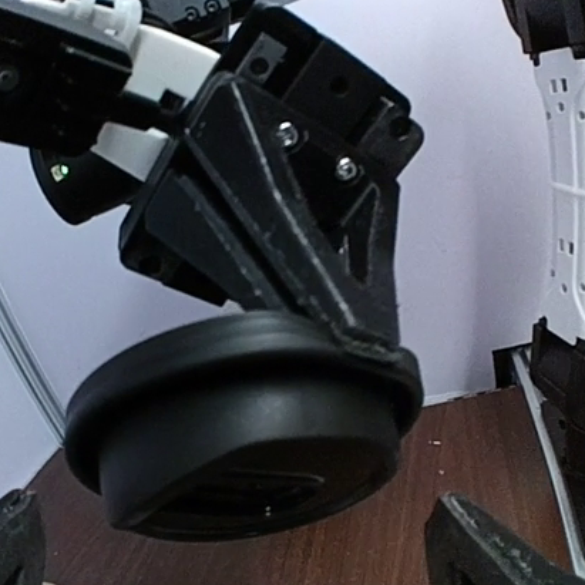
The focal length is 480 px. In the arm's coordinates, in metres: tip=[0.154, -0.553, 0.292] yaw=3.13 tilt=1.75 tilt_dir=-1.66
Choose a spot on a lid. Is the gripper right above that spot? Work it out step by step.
Lid: pixel (241, 420)
Going straight down, the gripper lands at: (237, 525)
Offset right in the image ≈ 0.012 m
Offset up in the image ≈ -0.010 m (as if seen from straight overhead; perspective puts the point's pixel above the landing spot)
Image right, in the arm's axes = (cos(yaw), sin(yaw)) = (cos(3.13), sin(3.13)) = (-1.000, 0.012)
Image up, in the arm's axes = (-sin(yaw), cos(yaw)) = (-0.012, -1.000)
Move = offset right × image right + offset up × image up = 0.012 × (-1.000, 0.012) + (-0.010) × (-0.012, -1.000) = (-0.012, 0.010) m
New position = tip + move = (0.154, -0.553) + (-0.012, 0.010) = (0.142, -0.543) m
Length of the move = √((-0.012)² + 0.010²) = 0.016 m
Lined up (within 0.02 m)? 0.016 < 0.02, so yes
